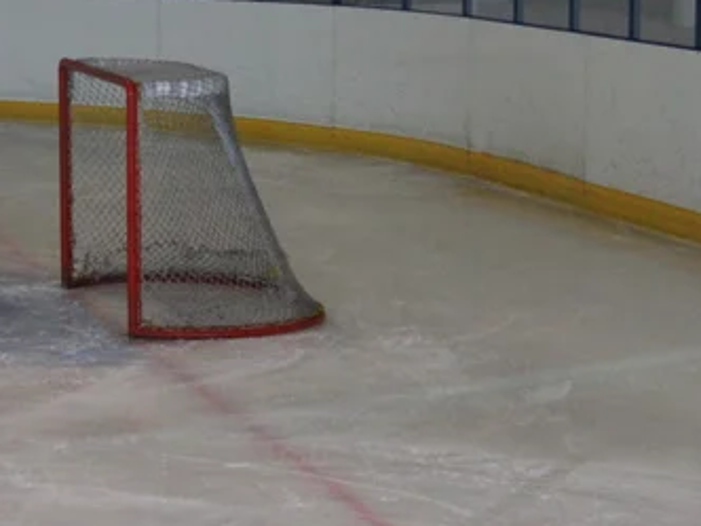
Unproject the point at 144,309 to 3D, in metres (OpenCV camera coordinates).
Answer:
(-0.79, 0.18, 15.06)

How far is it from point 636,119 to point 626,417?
20.7ft

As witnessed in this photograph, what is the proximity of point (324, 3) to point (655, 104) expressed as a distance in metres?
5.94

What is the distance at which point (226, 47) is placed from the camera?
81.3 feet

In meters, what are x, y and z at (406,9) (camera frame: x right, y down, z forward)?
(0.33, -1.49, 23.04)

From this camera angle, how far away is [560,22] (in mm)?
20550

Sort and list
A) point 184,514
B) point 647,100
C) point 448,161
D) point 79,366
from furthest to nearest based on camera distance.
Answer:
1. point 448,161
2. point 647,100
3. point 79,366
4. point 184,514

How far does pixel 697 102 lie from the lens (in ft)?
58.8

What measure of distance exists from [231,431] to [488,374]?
5.50 feet

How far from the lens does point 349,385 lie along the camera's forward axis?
43.6ft

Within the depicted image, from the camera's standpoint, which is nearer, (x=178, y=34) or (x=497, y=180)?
(x=497, y=180)

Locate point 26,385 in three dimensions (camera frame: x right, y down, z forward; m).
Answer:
(-1.09, 0.41, 13.27)

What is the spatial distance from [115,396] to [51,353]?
44.5 inches

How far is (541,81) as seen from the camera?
20.4 m

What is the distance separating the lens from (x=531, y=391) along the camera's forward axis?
13.2 meters

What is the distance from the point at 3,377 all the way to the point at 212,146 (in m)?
2.09

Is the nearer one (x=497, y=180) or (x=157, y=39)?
(x=497, y=180)

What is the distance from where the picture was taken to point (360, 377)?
13.5m

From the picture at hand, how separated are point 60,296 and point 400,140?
7.29 metres

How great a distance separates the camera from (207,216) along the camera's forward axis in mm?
15437

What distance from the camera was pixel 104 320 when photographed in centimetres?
1512

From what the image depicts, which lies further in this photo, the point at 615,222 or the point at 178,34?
the point at 178,34

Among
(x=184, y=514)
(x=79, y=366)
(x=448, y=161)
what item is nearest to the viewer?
(x=184, y=514)
